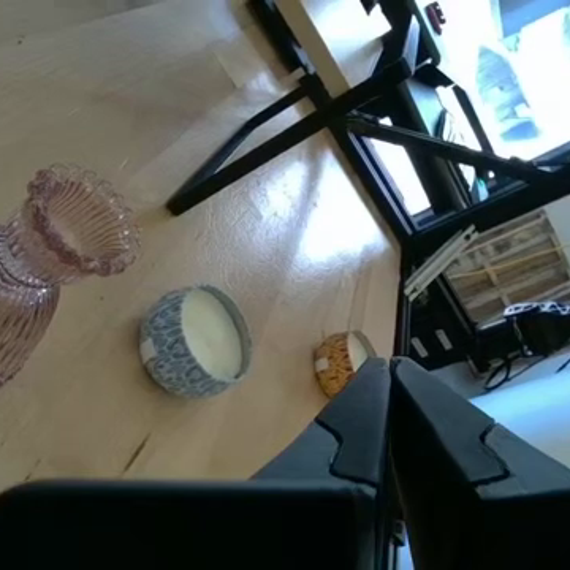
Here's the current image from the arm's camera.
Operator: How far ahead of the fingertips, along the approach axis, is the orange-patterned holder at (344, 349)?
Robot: 11.1 inches.
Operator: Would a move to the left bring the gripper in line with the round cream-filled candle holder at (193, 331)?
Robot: Yes.
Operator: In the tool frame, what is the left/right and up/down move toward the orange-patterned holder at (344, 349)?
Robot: Left by 0.2 inches, down by 5.3 inches.
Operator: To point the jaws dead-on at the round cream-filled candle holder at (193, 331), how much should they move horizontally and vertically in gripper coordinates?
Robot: Left by 3.4 inches, down by 2.3 inches.
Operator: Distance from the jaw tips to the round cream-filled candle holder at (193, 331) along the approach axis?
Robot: 5.9 inches.
